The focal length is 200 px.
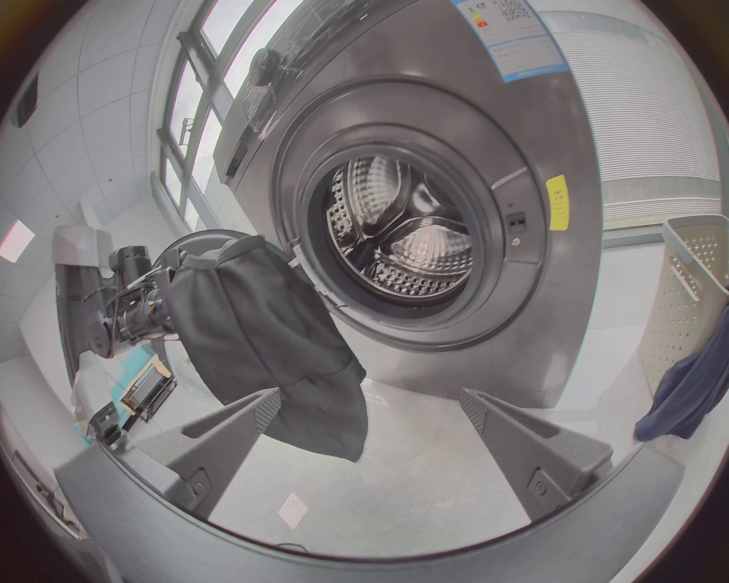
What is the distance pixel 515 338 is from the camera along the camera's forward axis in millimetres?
246

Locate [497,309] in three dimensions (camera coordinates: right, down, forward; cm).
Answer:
(18.6, 2.6, 24.4)

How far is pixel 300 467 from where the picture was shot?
16.02 inches

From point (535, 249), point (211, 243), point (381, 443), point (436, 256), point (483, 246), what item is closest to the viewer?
point (535, 249)

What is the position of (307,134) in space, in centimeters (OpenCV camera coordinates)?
(-7.9, -21.6, 22.1)

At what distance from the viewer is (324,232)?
0.397 meters

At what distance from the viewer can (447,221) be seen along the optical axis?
0.483 m

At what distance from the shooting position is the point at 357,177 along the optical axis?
542 millimetres

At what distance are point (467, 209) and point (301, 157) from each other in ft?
0.801

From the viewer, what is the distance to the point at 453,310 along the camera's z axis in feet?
0.961

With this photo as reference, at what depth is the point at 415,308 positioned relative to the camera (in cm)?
40.3

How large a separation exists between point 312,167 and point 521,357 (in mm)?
438

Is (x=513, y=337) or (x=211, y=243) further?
(x=211, y=243)

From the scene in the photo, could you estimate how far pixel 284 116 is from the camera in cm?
20.4

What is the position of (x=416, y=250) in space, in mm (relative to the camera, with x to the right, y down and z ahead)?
(160, -127, 593)

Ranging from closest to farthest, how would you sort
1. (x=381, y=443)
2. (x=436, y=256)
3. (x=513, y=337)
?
(x=513, y=337)
(x=381, y=443)
(x=436, y=256)

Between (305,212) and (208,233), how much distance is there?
212 millimetres

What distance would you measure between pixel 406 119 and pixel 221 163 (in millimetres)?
390

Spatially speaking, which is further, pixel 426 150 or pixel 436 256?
pixel 436 256

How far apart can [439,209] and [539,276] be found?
1.150 ft

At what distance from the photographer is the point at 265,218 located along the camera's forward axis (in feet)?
1.218

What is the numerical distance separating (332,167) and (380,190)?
335 millimetres

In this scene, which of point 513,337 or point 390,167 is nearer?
point 513,337
